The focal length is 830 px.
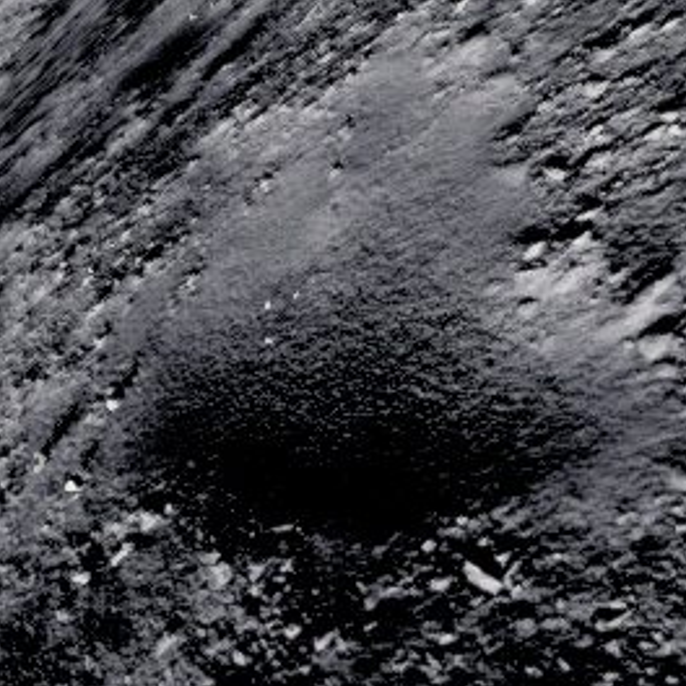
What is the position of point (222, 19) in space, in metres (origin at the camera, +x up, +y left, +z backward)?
(1.85, 0.69, -4.48)

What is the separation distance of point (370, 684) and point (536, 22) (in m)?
1.46

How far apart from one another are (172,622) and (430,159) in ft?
3.55

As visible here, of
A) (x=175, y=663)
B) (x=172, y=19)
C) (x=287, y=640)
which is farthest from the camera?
(x=172, y=19)

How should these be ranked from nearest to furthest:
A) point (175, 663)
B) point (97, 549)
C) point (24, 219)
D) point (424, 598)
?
point (424, 598) < point (175, 663) < point (97, 549) < point (24, 219)

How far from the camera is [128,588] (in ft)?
5.70

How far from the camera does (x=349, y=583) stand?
131cm

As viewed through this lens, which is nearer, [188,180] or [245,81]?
[188,180]

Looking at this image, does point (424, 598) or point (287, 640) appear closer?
point (424, 598)

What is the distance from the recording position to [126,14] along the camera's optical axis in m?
8.31

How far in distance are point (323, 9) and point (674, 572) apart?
2.78 metres

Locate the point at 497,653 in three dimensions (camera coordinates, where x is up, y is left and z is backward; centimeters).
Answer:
(-36, -18, -107)

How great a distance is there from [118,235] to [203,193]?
0.62 meters

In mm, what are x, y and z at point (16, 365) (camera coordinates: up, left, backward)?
(-64, 1258, -3224)

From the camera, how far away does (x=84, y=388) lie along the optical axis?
256 cm

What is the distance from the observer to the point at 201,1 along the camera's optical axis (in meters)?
5.34

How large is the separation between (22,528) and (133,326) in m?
0.65

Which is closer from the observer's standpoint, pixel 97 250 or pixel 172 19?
pixel 97 250

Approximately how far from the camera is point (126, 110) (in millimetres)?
4837

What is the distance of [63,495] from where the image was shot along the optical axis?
2.22m

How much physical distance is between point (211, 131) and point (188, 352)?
1399 millimetres

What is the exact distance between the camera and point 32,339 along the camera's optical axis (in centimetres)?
329

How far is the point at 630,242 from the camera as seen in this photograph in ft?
4.20
